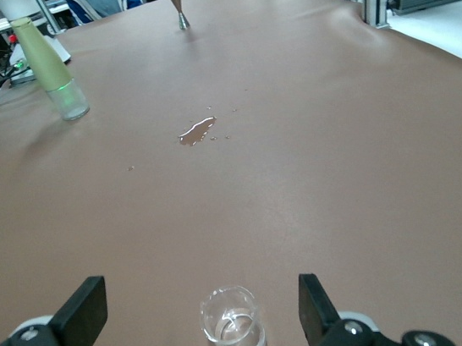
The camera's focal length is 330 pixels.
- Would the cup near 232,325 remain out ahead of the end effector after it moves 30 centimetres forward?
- No.
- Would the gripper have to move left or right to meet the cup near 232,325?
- Right, as far as I can tell.
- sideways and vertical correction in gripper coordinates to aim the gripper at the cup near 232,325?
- You'd move 1.9 centimetres to the right and 12.0 centimetres down.
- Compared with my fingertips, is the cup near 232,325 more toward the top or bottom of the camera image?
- The cup near 232,325 is closer to the bottom edge than the fingertips.
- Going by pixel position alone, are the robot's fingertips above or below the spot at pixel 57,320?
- In the picture, the robot's fingertips are above the spot at pixel 57,320.
